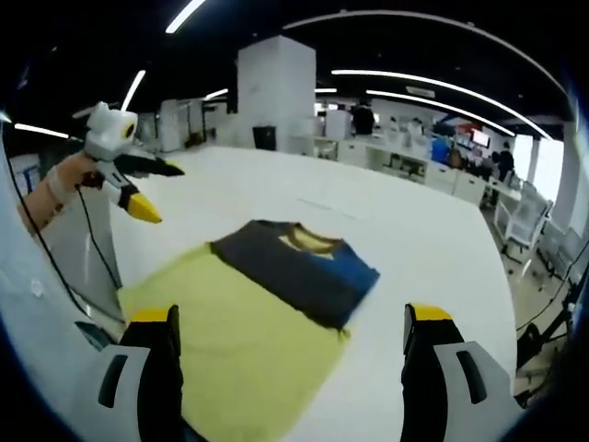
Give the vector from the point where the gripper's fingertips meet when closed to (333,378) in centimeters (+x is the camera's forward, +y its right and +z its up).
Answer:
(5.7, 4.3, -14.3)

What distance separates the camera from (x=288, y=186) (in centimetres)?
76.4

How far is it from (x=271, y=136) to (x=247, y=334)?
2.937m

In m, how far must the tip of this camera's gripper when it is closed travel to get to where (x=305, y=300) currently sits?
0.181

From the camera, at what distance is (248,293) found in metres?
0.311

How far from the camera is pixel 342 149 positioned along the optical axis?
7.761 ft

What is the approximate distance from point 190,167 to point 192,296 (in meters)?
1.075

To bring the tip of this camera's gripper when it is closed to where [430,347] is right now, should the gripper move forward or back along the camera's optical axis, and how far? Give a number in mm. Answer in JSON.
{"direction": "back", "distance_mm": 74}

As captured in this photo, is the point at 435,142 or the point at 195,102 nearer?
the point at 435,142

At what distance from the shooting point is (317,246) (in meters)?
0.424

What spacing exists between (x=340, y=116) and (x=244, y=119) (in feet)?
5.796

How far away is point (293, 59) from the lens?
2378 mm

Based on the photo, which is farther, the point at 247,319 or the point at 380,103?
the point at 380,103

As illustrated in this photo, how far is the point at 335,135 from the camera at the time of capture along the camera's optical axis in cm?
241.1

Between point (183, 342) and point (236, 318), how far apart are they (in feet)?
0.308

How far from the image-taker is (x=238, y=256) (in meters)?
0.385

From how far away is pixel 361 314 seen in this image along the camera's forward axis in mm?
272

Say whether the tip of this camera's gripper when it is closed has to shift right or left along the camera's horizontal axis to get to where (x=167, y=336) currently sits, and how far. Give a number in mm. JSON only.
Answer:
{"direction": "left", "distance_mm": 68}

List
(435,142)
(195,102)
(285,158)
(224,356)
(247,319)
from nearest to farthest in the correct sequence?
(224,356) → (247,319) → (285,158) → (435,142) → (195,102)

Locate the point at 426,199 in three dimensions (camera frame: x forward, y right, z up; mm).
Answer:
(696, 589, 95)

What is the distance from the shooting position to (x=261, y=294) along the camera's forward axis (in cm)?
31.1

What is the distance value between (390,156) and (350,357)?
473.5 cm

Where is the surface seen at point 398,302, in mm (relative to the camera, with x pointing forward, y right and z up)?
(284, 188, -142)

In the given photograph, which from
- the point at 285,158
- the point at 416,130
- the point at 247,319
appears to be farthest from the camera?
the point at 416,130

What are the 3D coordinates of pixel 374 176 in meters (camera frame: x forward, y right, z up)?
(0.926, 0.430, 0.232)

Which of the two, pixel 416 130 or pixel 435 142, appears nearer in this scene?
pixel 435 142

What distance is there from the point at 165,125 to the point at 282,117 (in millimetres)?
4265
